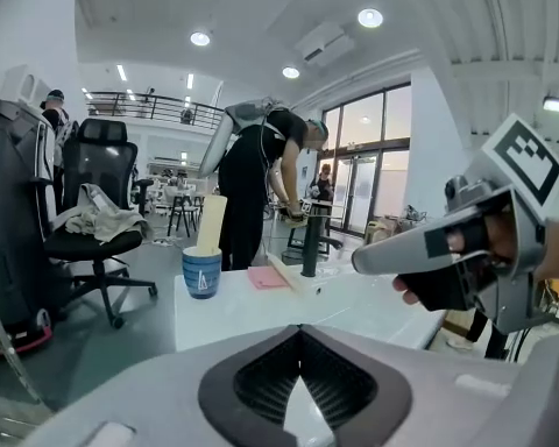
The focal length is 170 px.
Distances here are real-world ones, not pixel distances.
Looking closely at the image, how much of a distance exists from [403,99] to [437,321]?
5660 millimetres

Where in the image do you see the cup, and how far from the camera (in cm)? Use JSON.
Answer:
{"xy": [202, 274], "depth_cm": 30.7}

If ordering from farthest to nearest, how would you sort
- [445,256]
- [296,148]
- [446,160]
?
[446,160] → [296,148] → [445,256]

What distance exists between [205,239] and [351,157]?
567.0 cm

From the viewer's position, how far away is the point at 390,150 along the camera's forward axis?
3.971 meters

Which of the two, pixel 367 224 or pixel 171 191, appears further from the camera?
pixel 367 224

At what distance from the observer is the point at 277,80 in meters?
5.493

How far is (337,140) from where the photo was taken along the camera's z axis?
5.571 metres

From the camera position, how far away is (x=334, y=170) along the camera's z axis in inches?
221.07

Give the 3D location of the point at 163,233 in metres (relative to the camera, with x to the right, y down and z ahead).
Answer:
(-1.781, 0.124, 2.505)

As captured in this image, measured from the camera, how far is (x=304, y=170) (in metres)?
6.227

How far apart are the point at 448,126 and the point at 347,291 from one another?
171.48 inches

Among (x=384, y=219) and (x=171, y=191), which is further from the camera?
(x=384, y=219)

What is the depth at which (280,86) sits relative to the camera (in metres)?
5.642

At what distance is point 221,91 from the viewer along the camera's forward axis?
5.447 m

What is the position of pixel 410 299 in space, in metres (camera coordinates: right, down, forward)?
(0.124, 0.072, 0.130)

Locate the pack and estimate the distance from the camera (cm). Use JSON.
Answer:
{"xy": [213, 220], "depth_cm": 37.2}

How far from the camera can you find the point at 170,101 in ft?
15.548

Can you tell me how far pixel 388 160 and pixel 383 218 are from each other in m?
1.762
